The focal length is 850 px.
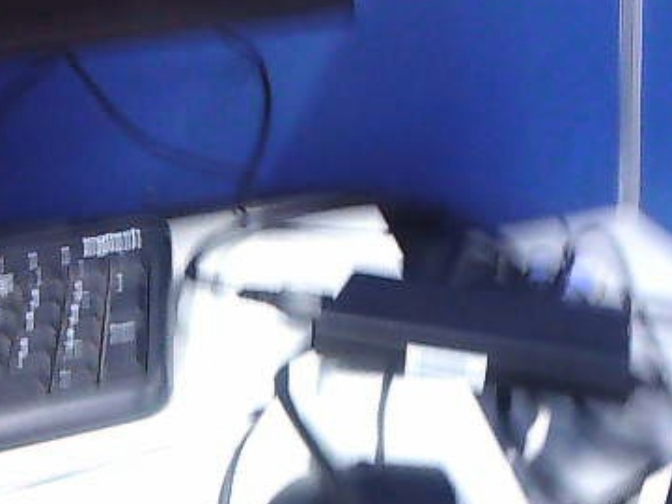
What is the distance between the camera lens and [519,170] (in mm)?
599

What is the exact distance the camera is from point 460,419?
318 millimetres

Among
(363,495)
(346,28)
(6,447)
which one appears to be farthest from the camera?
(346,28)

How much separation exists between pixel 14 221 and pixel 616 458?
404mm

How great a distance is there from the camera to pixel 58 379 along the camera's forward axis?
1.178 ft

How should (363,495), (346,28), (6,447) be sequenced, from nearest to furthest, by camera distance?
(363,495)
(6,447)
(346,28)

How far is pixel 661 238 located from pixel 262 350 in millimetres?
313

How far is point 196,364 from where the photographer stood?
38.7cm

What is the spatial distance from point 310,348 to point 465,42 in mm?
276

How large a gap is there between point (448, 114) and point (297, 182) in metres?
0.113

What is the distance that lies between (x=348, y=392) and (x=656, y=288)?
0.248m

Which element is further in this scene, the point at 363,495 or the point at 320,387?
the point at 320,387

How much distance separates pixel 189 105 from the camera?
555 mm

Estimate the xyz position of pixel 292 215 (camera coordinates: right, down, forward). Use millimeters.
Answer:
(-27, -23, 540)

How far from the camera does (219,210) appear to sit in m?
0.577

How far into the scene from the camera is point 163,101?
0.552m

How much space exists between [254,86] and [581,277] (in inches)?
9.53

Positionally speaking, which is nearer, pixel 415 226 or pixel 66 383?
pixel 66 383

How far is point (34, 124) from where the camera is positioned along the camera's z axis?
54.8 centimetres

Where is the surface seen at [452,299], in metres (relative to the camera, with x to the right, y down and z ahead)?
(0.049, 0.020, 0.357)

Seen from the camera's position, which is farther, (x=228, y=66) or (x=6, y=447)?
(x=228, y=66)

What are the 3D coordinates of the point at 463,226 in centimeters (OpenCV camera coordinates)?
(8.3, -1.6, 54.4)

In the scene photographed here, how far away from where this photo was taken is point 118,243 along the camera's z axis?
44.8 cm
